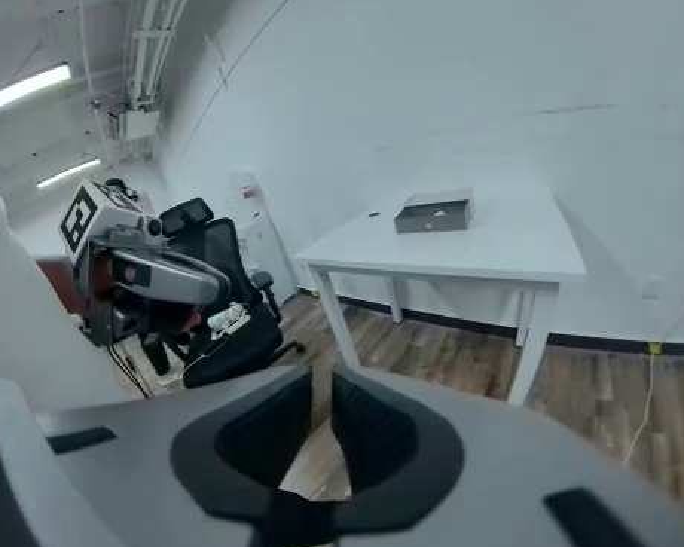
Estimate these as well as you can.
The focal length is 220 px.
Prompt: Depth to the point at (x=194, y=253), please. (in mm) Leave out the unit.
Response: 989

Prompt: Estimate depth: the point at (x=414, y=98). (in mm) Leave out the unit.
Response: 714

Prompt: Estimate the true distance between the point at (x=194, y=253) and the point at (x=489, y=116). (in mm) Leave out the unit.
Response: 1397

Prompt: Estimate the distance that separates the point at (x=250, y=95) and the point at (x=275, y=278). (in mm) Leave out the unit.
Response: 1345

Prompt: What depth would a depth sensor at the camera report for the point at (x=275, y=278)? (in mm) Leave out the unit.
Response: 1761

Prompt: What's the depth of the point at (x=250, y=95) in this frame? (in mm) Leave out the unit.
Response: 1113

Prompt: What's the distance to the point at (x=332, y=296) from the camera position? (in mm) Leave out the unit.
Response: 833

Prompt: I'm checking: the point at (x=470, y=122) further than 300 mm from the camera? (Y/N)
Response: Y

